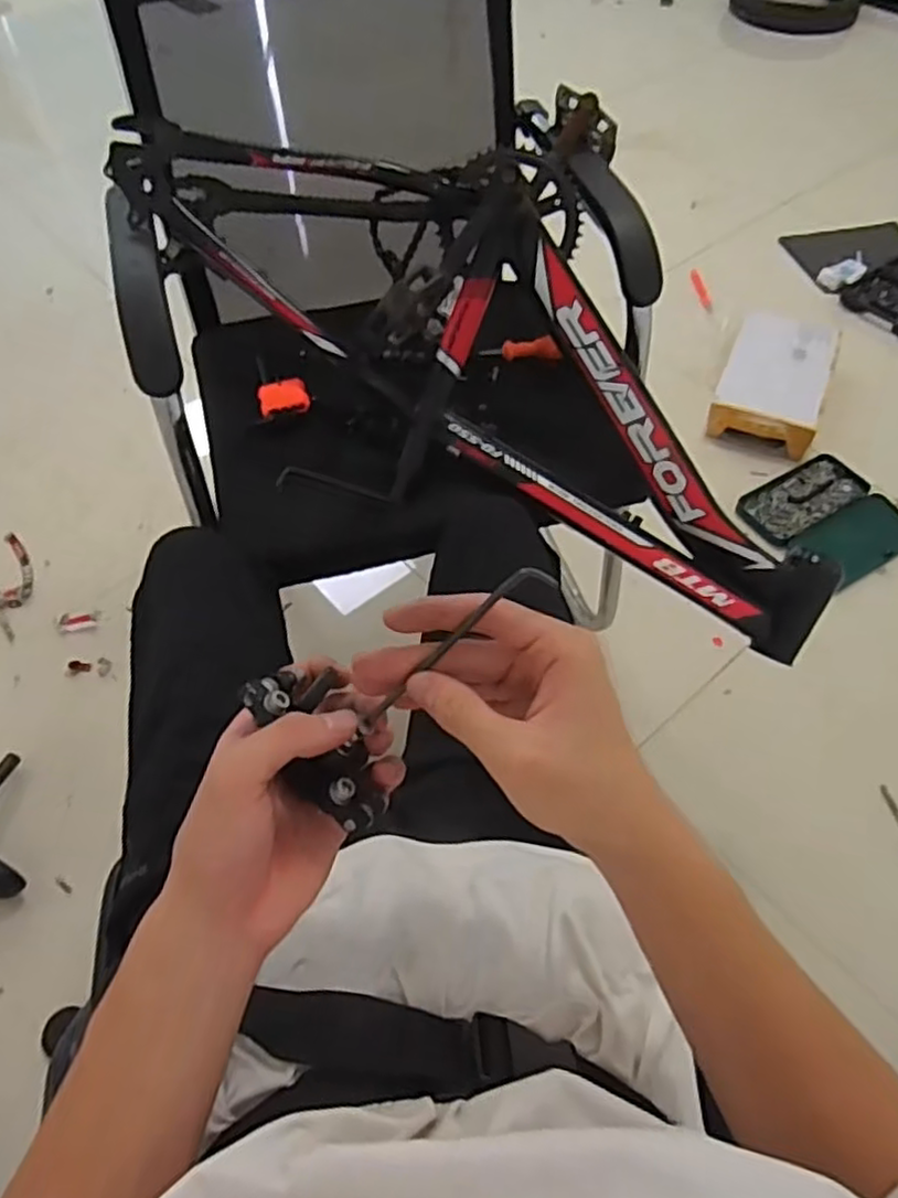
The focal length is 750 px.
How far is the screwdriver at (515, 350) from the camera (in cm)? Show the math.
Edges: (478, 353), (561, 352)
Real span across the line of sight ≈ 10.3 cm
Apparent span = √((561 − 478)² + (353 − 352)²) = 83 px
Distance = focal length × real span / apparent span = 750 × 10.3 / 83 = 93.1 cm
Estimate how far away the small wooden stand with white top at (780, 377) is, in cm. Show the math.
Edges: (825, 326), (788, 457)
Real span across the line of sight ≈ 27.8 cm
Apparent span = √((825 − 788)² + (457 − 326)²) = 136 px
Distance = focal length × real span / apparent span = 750 × 27.8 / 136 = 153.3 cm
